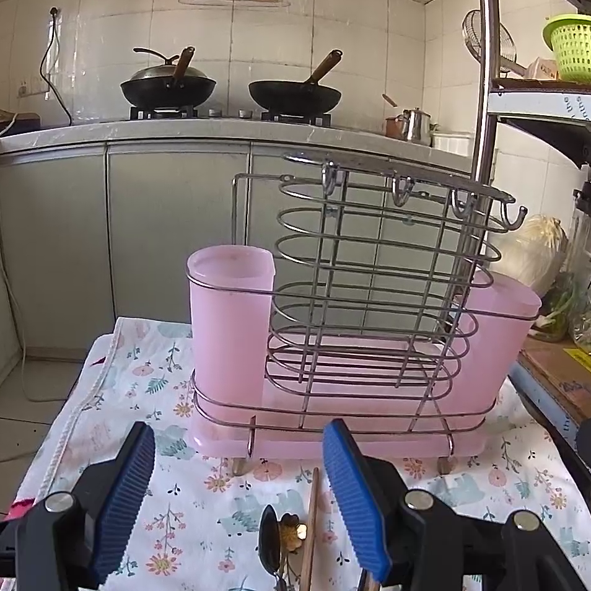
Input: Edge to edge, how wide is the pink cup at [228, 320] in centimetres? Round it.
Output: 5
Input: From the image, estimate how long the pink cup at [228, 320] really is. In centimetres, please. Round it.
Output: 13
Input: How much distance lies between the metal utensil at [269, 546] and the pink cup at [228, 320], point to point in centimetres? Round it.
Output: 15
